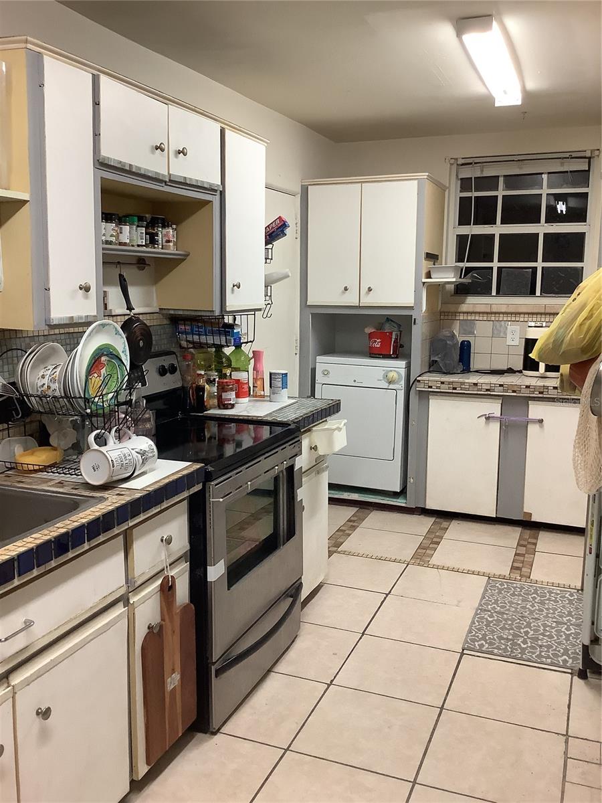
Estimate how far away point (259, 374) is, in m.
3.542
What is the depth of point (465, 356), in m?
4.804
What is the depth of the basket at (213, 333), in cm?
331.2
